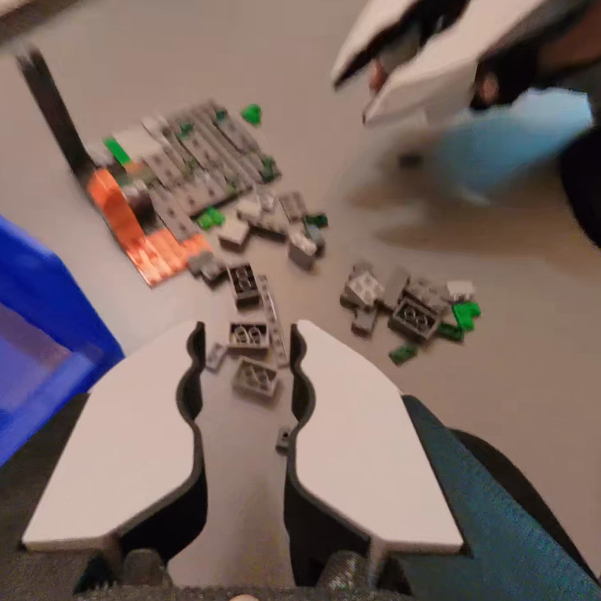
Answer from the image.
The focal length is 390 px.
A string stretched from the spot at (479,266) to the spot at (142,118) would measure 0.278 m.
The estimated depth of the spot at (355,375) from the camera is 0.101 m.
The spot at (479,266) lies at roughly 0.284 m from the camera.
